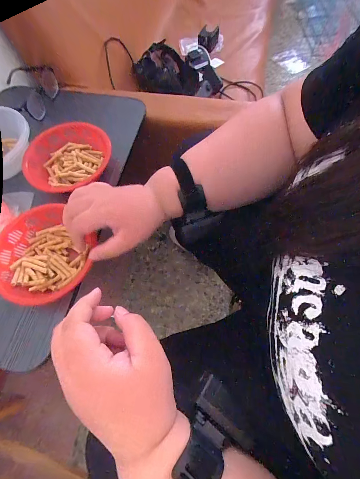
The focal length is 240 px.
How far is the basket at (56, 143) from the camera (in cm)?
44.9
